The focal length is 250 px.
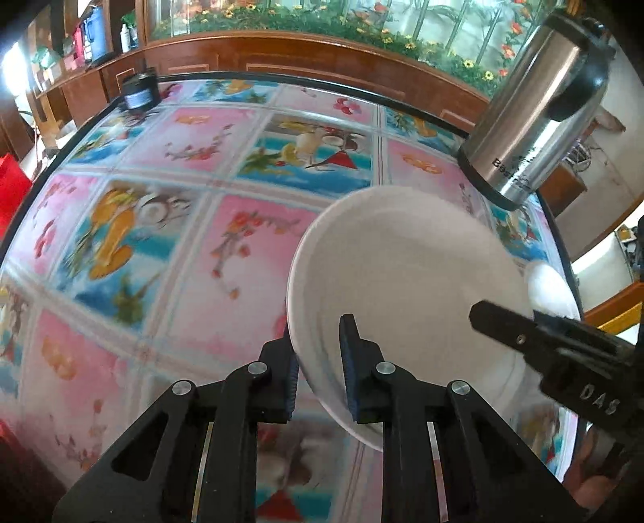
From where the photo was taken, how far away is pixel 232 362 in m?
0.133

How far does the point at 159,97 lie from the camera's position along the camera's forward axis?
254mm

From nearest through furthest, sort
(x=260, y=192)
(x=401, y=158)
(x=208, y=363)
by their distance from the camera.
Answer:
1. (x=208, y=363)
2. (x=260, y=192)
3. (x=401, y=158)

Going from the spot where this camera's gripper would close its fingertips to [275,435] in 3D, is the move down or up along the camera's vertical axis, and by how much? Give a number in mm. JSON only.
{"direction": "down", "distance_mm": 65}

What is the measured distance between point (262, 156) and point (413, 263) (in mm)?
168

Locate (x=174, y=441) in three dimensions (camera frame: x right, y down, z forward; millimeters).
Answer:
(-36, 44, 42)

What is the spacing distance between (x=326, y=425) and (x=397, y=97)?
3.572ft

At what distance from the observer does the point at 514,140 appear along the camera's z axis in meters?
0.194

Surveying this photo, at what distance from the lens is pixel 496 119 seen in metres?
0.202

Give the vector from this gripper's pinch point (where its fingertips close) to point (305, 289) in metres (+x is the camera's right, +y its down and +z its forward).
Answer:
(-0.005, -0.024, -0.029)

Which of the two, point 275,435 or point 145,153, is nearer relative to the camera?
point 275,435

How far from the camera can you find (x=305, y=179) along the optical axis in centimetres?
21.2

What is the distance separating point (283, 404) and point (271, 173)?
0.193 m

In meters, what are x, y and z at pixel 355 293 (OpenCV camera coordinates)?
(0.020, 0.017, 0.134)

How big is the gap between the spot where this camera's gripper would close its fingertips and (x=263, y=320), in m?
0.039

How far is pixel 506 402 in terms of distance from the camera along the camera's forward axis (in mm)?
89

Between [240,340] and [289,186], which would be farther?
[289,186]

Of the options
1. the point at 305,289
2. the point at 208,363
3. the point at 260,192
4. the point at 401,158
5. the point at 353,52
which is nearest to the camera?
the point at 305,289

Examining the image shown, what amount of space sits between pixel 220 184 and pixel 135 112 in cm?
24.3

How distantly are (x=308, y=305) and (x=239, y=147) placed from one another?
0.643ft

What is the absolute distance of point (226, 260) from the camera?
16.3 centimetres

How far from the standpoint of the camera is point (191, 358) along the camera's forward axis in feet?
0.423

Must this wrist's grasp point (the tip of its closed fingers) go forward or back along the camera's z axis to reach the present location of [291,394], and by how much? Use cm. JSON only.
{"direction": "back", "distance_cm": 5.8}

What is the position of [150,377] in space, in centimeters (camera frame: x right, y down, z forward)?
(-10.6, 7.2, 11.6)

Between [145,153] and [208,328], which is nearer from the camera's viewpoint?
[208,328]

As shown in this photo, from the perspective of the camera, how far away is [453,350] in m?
0.134

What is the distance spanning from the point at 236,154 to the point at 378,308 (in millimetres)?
191
